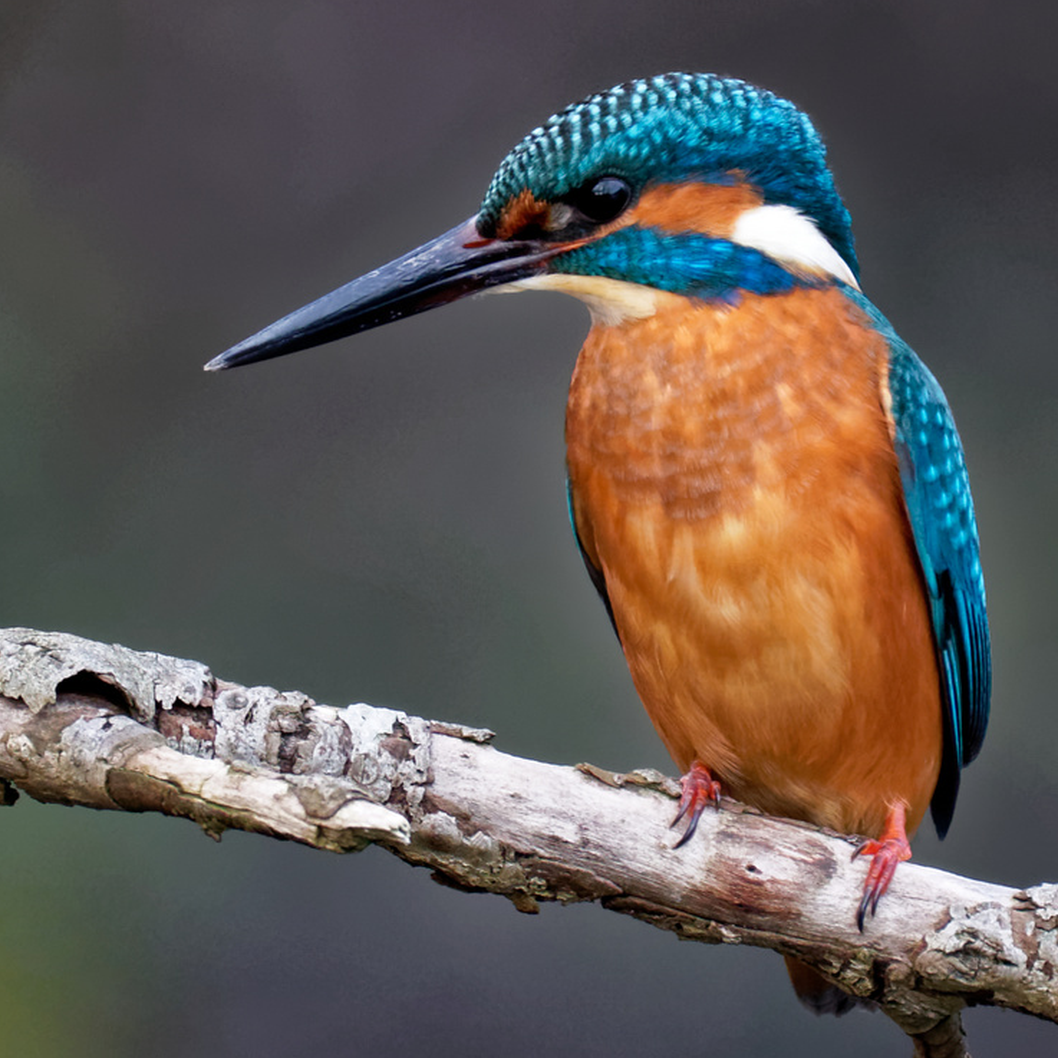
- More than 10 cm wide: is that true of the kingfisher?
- no
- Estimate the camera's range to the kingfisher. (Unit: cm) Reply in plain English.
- 30.9 cm from the camera.
